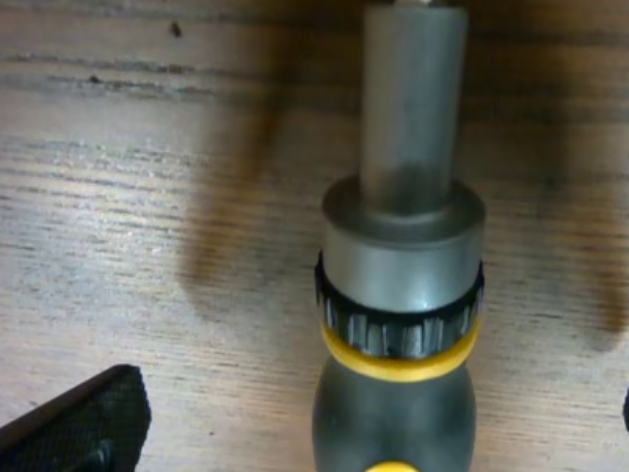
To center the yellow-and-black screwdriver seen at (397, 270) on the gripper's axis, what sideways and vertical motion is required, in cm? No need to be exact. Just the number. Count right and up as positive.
+0, +4
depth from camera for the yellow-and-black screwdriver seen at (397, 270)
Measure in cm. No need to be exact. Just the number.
6
